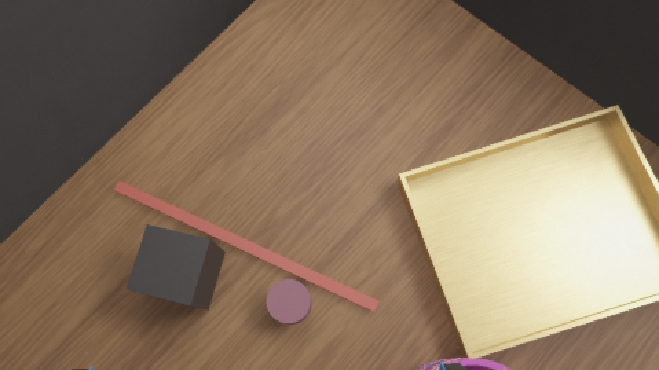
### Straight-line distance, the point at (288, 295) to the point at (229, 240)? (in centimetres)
7.4 cm

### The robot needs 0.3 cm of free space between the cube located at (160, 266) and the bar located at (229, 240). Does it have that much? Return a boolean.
true

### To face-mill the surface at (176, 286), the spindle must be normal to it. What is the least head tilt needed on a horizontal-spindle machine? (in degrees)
90 degrees

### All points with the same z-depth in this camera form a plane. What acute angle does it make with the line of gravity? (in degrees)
71 degrees

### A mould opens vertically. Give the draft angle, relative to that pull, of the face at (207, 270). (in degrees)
1 degree

